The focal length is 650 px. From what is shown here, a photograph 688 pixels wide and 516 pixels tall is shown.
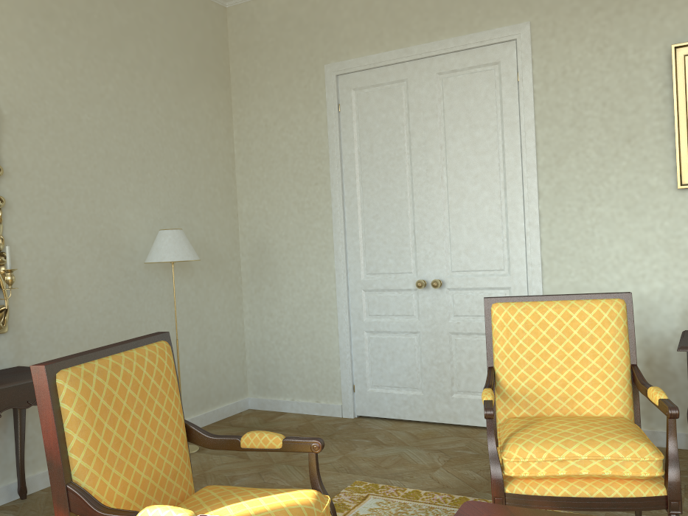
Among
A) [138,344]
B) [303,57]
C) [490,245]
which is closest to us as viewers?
[138,344]

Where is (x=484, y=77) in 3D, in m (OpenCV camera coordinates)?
(0.99, -1.27, 4.60)

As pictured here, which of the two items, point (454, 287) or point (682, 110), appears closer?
point (682, 110)

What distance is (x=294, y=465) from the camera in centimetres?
414

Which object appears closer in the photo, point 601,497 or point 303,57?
point 601,497

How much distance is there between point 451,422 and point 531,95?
239 cm

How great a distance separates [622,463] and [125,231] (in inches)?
138

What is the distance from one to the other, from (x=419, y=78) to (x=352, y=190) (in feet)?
3.25

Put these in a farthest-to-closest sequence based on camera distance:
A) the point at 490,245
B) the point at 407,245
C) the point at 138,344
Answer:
the point at 407,245 → the point at 490,245 → the point at 138,344

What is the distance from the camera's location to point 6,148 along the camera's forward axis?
12.7 feet

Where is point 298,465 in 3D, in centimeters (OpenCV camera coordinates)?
(-29, 131, 413)

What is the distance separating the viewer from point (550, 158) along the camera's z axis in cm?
438

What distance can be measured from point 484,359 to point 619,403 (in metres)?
1.80

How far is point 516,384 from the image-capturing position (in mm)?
2991

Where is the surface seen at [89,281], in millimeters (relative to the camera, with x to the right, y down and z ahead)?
(-1679, 158, 4331)

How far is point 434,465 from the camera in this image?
3993 millimetres

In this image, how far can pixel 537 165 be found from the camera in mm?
4427

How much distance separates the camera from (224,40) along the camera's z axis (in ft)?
18.5

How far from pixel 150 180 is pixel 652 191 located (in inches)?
136

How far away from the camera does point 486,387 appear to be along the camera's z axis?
2913mm

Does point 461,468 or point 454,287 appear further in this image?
point 454,287

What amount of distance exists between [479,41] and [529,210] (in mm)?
1239

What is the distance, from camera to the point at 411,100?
4.87 metres
